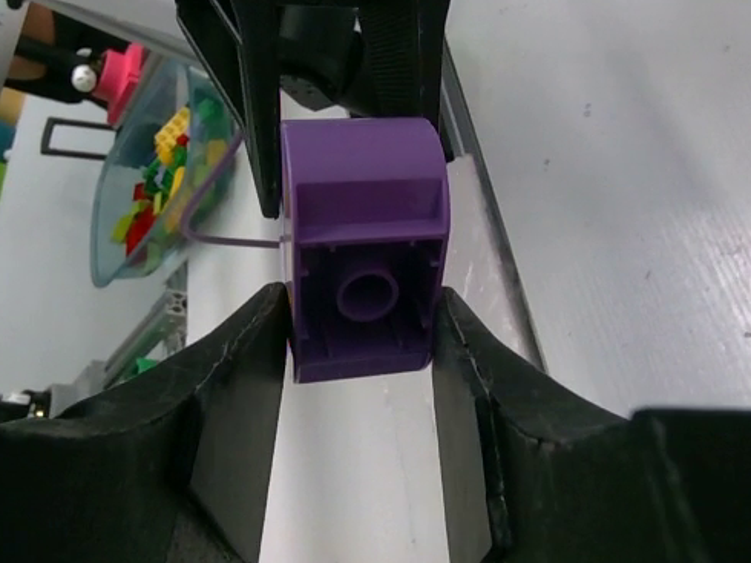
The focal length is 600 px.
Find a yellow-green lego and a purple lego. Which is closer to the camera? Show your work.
Yellow-green lego: at (175, 128), depth ≈ 86.7 cm
Purple lego: at (365, 209), depth ≈ 11.8 cm
Depths: 11.8 < 86.7
Closer: purple lego
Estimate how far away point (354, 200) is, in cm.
11.7
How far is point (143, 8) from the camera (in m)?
0.413
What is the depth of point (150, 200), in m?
0.919
